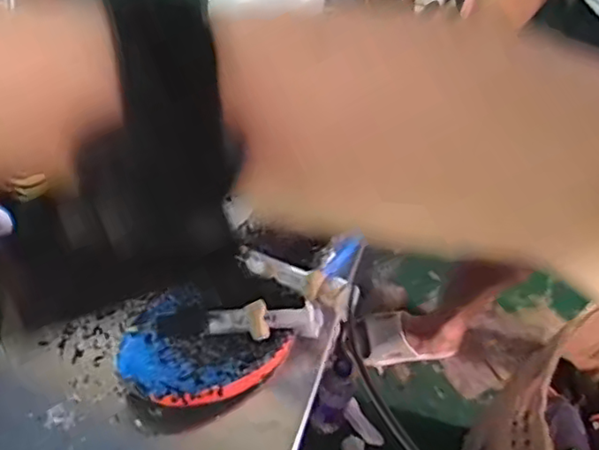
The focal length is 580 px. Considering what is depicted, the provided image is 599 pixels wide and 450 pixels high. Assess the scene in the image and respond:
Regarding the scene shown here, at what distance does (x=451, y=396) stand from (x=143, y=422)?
77.1 centimetres

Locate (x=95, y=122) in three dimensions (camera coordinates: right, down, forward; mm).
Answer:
(-39, -19, 103)

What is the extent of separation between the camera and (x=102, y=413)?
422 mm

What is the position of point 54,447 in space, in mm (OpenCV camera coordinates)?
(-172, 152, 403)

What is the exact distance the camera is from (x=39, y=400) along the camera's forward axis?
41.9 centimetres

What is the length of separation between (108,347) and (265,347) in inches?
4.84

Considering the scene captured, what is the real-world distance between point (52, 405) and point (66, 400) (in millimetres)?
10

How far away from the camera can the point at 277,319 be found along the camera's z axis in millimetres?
448

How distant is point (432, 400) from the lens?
1.100 meters

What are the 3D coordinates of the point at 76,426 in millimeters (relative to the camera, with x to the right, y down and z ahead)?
(-160, 141, 413)

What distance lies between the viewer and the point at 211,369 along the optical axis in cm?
43.3

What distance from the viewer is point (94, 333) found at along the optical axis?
463 millimetres

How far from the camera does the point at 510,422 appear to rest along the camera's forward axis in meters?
0.790

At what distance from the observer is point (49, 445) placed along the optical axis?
1.324 feet

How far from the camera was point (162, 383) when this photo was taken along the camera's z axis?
418 millimetres
